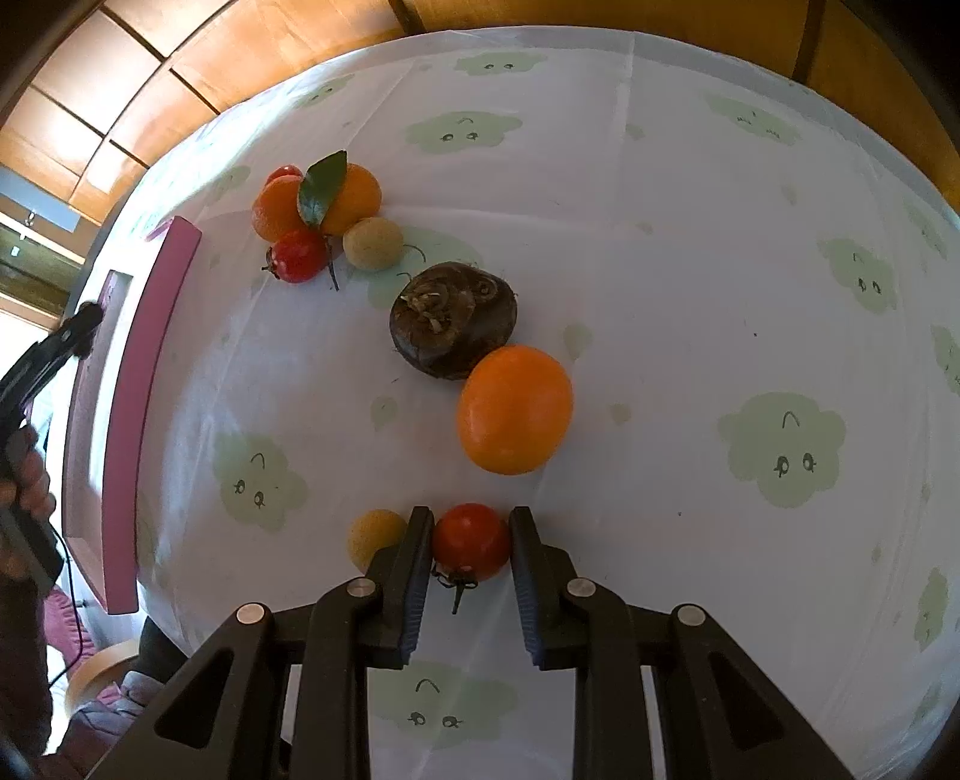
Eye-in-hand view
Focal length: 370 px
closest between the yellow-green fruit at (372, 243) and the small red tomato	The small red tomato.
width (the orange fruit at (515, 410))	3.3 cm.
nearer to lens (the red fruit at (299, 254) / the orange fruit at (515, 410))	The orange fruit.
the small yellow fruit at (373, 535) camera range	11.6 cm.
